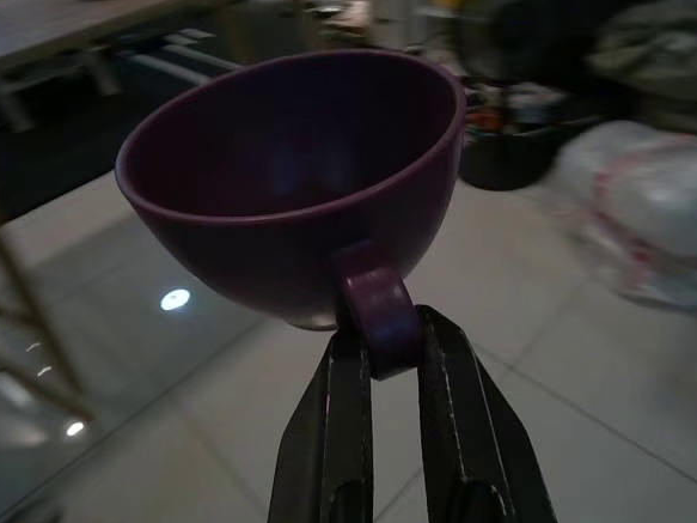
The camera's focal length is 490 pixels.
Question: What is the Euclidean distance between the spot at pixel 624,420 and the spot at pixel 185,399?
A) 0.885 m
B) 1.897 m
Answer: A)

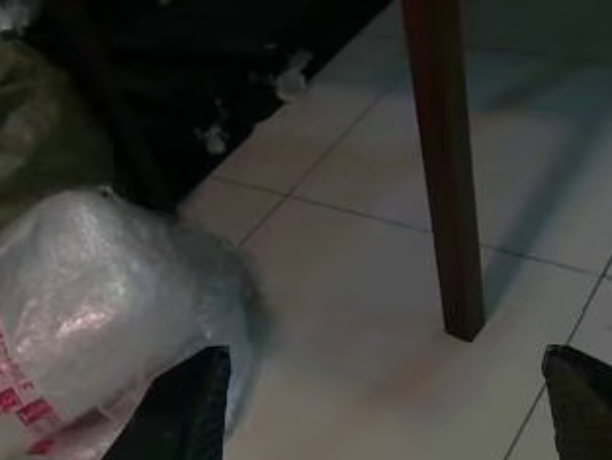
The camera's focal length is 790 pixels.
Question: What is the Euclidean distance between the spot at pixel 564,365 and the spot at pixel 597,271?
A) 0.537 m
B) 1.031 m
Answer: B)

